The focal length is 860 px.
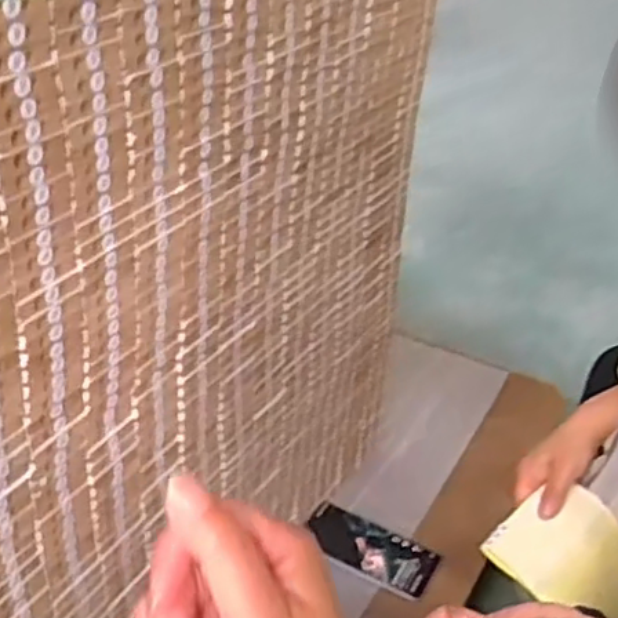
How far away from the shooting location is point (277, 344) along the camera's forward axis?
31.67 inches

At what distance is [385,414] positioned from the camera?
1.193 metres

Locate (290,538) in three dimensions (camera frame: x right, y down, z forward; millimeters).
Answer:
(-7, 87, 324)

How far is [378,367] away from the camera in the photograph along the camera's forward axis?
3.524 feet

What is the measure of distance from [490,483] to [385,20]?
2.079 feet

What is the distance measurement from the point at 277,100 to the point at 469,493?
66.3 cm

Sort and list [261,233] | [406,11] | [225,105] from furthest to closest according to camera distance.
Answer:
[406,11] → [261,233] → [225,105]

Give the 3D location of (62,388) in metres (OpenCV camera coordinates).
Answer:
(-0.155, 0.050, 0.540)

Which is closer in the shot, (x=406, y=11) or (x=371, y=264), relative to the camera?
(x=406, y=11)

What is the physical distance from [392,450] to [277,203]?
0.561 meters

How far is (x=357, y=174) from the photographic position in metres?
0.836

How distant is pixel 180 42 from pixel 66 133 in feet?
0.339

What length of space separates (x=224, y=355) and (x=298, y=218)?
139 millimetres

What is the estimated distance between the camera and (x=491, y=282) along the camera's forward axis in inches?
85.94

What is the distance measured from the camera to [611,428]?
84.0 centimetres

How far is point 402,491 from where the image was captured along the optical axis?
3.727 ft

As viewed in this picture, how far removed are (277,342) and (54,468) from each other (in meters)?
0.286

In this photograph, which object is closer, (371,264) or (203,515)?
(203,515)

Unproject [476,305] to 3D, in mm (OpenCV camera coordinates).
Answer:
(414, -8, 2116)

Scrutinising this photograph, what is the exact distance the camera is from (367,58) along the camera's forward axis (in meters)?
0.763

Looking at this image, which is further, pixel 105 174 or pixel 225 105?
pixel 225 105

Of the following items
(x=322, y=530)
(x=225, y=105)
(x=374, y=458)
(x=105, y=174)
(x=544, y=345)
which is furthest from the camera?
(x=544, y=345)

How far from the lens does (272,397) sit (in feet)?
2.721
